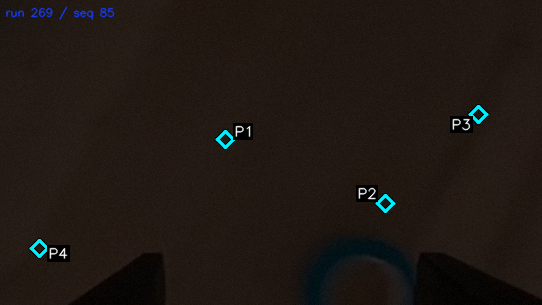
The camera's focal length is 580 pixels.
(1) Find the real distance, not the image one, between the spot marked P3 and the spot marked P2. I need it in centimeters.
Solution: 7.7
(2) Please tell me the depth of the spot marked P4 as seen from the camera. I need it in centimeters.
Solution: 31.4
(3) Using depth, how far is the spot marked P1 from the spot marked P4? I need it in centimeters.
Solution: 12.0
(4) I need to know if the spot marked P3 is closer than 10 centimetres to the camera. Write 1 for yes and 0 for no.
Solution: 0
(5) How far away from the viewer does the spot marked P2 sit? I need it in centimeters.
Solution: 33.9
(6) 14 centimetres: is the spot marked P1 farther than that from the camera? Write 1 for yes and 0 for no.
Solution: 1
